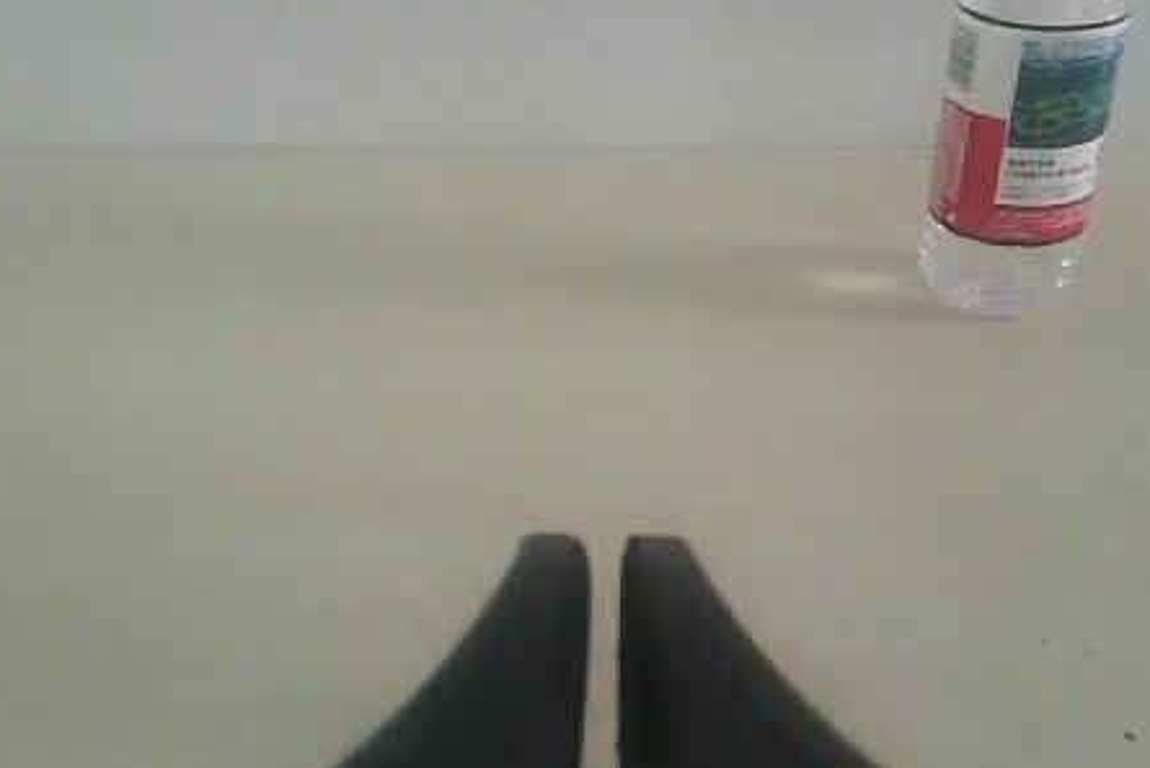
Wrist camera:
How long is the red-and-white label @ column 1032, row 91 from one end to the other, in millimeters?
85mm

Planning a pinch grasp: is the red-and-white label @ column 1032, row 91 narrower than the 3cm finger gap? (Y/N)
N

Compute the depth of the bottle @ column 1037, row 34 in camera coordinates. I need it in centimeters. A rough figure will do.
47cm

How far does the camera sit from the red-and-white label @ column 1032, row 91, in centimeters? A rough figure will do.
48cm

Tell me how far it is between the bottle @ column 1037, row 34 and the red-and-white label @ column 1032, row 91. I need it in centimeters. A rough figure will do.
2cm

